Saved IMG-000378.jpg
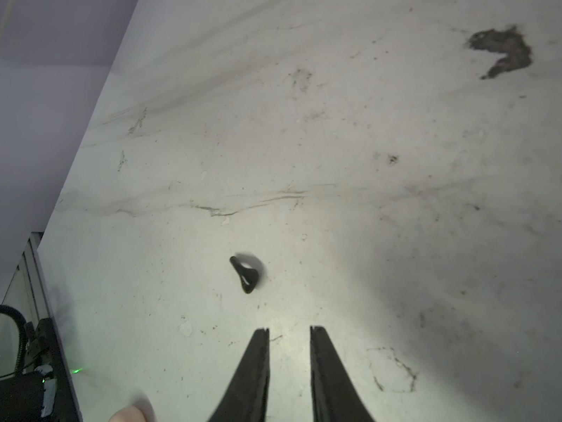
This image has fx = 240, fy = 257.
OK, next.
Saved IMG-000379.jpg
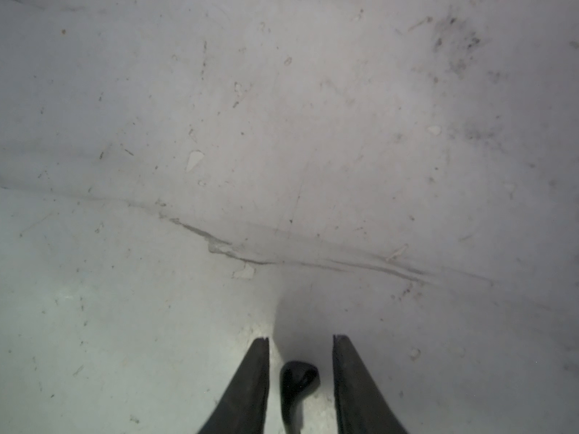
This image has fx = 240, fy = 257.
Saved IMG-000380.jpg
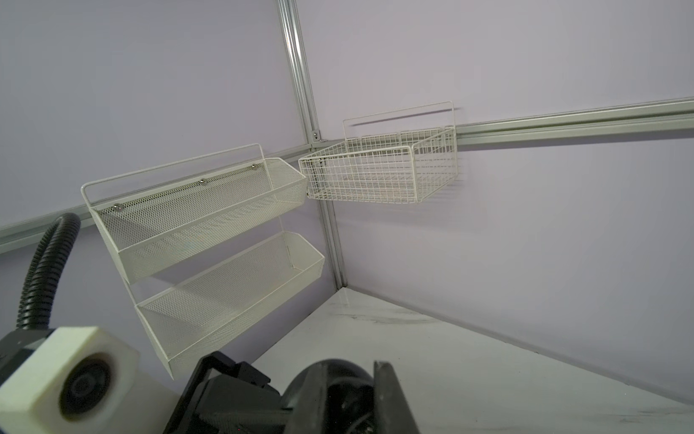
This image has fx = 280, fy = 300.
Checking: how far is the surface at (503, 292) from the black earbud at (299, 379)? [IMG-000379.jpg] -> ~0.087 m.
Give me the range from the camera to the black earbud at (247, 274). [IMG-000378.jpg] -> ~0.176 m.
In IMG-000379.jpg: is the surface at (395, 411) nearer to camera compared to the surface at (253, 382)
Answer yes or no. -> No.
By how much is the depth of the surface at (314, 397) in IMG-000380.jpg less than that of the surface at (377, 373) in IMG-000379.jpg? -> 0.023 m.
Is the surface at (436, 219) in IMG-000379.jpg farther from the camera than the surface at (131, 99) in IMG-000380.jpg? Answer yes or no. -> No.
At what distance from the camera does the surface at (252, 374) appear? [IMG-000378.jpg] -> ~0.070 m.
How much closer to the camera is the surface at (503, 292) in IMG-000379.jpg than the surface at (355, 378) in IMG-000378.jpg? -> 0.044 m.
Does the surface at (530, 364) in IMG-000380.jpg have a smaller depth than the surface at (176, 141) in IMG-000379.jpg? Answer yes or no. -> No.
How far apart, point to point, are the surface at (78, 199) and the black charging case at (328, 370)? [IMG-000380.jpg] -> ~0.553 m.
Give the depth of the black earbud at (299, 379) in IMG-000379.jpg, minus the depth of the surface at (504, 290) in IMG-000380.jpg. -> -0.455 m.
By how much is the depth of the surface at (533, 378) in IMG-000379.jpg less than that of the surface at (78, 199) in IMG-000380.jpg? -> 0.359 m.
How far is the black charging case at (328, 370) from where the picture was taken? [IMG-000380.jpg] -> ~0.091 m.
